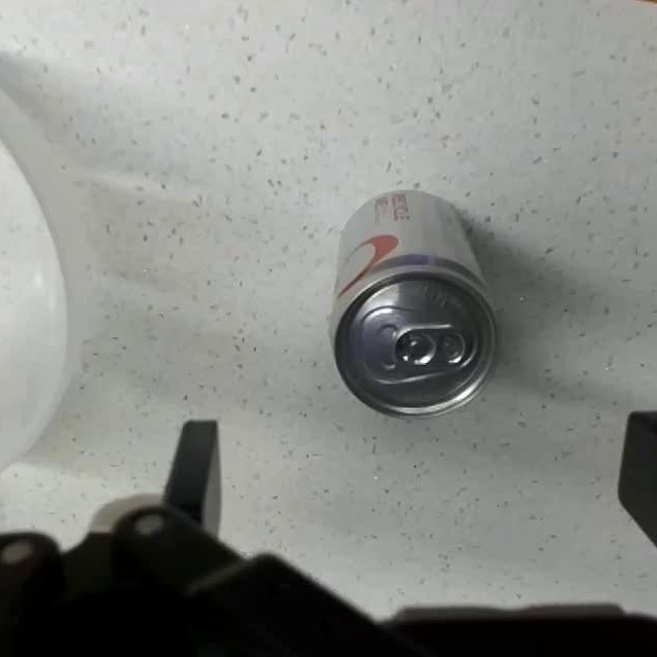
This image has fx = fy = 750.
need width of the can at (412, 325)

5.0 centimeters

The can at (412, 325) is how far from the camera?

23.8 centimeters

